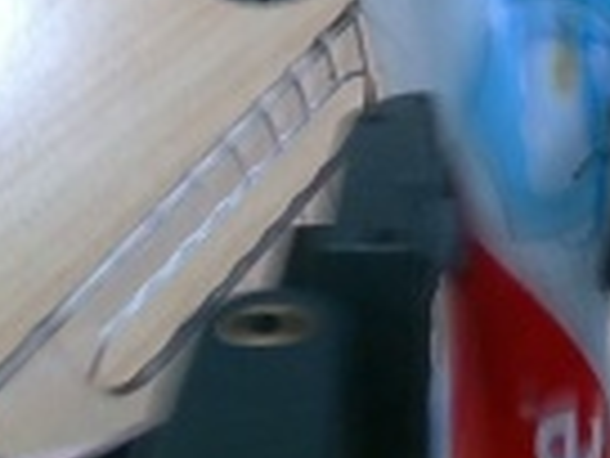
Pick the farther one: the spot at (136, 105) or the toothpaste tube at (531, 60).
the spot at (136, 105)
Pick the farther one: the spot at (495, 316) or the spot at (78, 280).
the spot at (78, 280)
Pick the farther one: the spot at (65, 388) or the spot at (338, 428).
the spot at (65, 388)
Quick one: depth of the spot at (266, 78)?
271 mm
Give me the depth of the spot at (118, 74).
279 mm
Compute the norm of the vector from the spot at (338, 428) to the toothpaste tube at (531, 60).
44 mm
How far would I have to move to get from the spot at (118, 74) to the spot at (495, 316) in a straight line?
201 mm
